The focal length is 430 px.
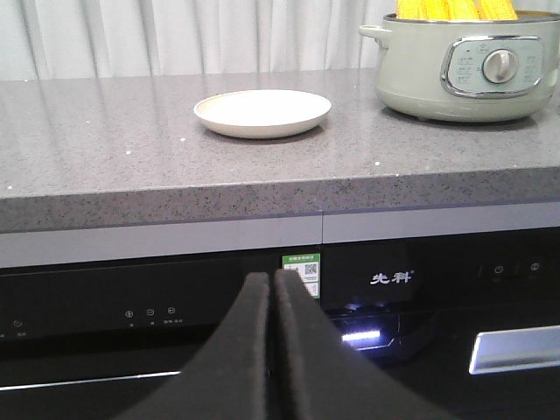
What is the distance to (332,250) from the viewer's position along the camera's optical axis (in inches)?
19.67

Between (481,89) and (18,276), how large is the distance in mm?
575

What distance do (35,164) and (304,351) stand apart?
51.5 cm

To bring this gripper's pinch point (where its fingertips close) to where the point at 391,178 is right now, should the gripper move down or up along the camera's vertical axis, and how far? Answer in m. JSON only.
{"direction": "up", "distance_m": 0.045}

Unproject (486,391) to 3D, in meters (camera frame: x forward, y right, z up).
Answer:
(0.628, 0.312, -0.288)

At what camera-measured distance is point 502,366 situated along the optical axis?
60.3cm

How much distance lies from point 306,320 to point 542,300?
600 mm

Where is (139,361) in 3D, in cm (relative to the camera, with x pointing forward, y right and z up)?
(53.5, -16.0, -20.8)

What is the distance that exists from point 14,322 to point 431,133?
0.564 meters

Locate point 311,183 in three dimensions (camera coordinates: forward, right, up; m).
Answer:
(0.449, 0.043, 0.010)

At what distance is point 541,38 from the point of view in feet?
1.728

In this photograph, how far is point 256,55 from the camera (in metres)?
1.002

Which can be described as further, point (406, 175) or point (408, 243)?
point (408, 243)

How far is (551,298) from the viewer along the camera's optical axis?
556 mm

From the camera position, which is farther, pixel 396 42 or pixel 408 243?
pixel 396 42

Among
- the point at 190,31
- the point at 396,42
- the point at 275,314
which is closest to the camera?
the point at 275,314

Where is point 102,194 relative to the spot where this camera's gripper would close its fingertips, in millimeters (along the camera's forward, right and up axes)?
(312, -167, 28)

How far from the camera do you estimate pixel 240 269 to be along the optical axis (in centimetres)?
49.5

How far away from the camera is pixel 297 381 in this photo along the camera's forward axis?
7.2 cm

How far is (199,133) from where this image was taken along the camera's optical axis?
60.0 cm

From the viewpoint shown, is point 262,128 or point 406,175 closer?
point 406,175

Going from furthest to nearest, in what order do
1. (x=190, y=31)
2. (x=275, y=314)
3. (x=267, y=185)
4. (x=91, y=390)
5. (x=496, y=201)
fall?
(x=190, y=31)
(x=91, y=390)
(x=496, y=201)
(x=267, y=185)
(x=275, y=314)

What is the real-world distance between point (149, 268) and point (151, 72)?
0.646 meters

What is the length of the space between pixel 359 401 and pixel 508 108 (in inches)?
23.04

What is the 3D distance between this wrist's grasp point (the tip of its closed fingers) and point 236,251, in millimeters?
373

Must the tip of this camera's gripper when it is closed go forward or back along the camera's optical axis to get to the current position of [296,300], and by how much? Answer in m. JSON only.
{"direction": "back", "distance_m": 0.046}

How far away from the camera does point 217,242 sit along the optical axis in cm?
48.0
